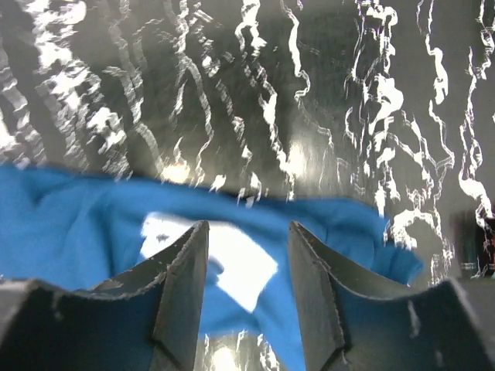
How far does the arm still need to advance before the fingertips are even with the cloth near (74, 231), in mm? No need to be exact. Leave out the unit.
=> 115
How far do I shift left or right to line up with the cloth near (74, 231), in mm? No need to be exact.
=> left by 212
